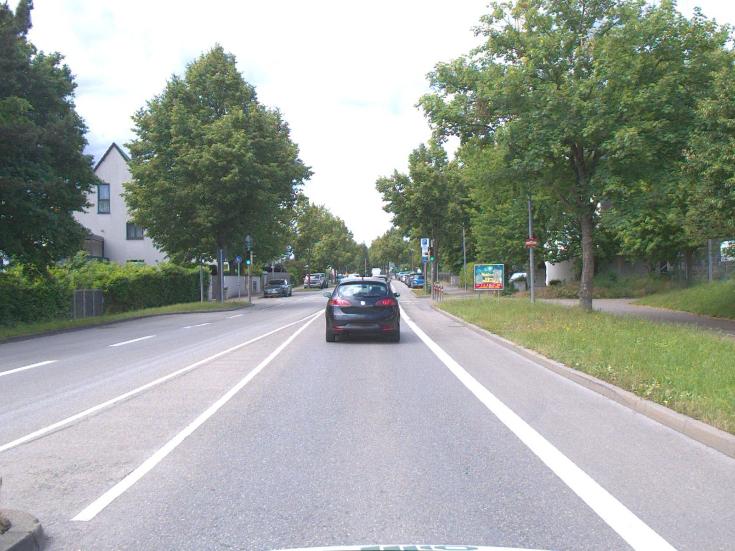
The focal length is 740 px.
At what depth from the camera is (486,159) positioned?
4461cm

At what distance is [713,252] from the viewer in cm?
3335

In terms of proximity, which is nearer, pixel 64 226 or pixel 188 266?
pixel 64 226

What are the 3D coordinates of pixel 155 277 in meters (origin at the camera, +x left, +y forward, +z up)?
(13.09, 46.18, -0.13)

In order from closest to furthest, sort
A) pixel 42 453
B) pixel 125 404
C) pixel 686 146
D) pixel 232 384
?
1. pixel 42 453
2. pixel 125 404
3. pixel 232 384
4. pixel 686 146

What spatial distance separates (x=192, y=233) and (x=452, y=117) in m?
18.2

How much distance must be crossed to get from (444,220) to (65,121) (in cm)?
3122

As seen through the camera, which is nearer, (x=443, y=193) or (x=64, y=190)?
(x=64, y=190)

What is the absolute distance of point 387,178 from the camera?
54532 mm

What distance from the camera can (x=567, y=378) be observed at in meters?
11.2

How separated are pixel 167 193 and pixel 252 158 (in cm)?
455

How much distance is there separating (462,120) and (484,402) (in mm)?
16640

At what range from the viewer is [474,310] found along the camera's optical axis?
25.5 meters

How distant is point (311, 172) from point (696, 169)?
77.3ft

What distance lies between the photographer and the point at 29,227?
26594mm

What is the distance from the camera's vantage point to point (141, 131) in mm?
37736

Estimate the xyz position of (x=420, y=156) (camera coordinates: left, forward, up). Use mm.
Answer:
(-3941, 55052, 8413)

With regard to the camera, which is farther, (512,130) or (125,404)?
(512,130)

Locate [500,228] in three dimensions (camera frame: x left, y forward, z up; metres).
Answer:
(-7.83, 43.55, 2.62)

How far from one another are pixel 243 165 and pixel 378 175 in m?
20.3

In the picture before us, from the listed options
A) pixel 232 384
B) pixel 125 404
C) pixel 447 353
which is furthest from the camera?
pixel 447 353

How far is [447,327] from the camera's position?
2185cm

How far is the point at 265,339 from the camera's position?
56.9 ft
